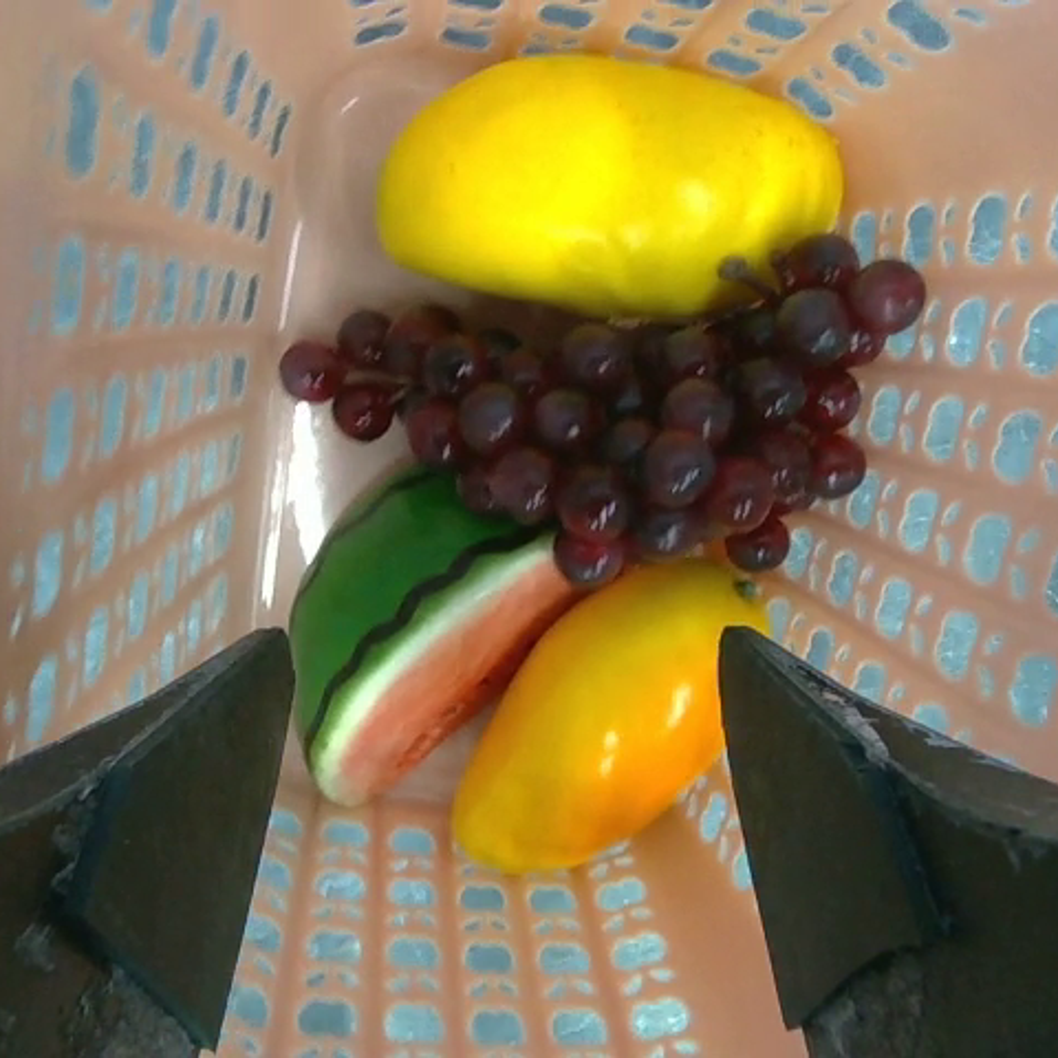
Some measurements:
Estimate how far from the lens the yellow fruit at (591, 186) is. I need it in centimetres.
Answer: 20.4 centimetres
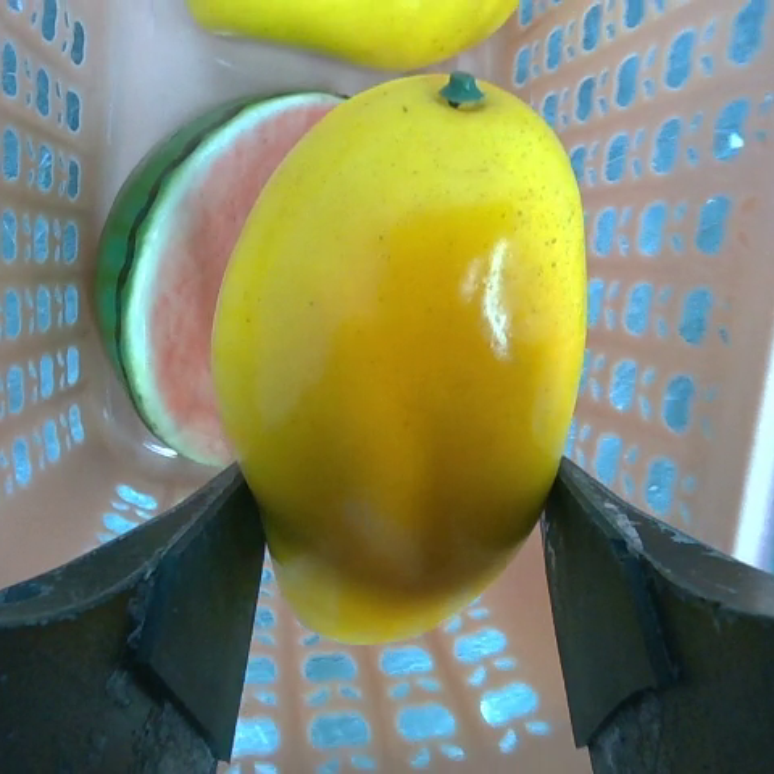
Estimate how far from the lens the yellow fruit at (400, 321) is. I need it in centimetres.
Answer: 9.4 centimetres
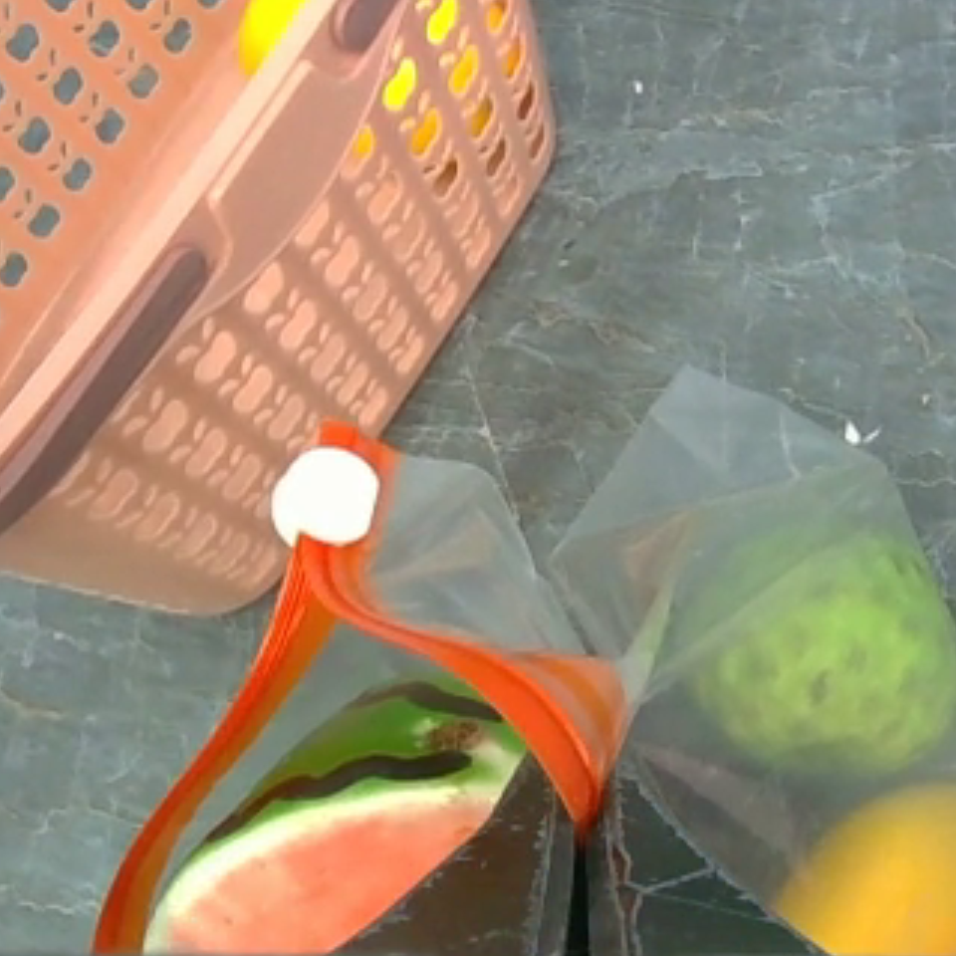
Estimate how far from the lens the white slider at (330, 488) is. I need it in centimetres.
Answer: 18.2 centimetres
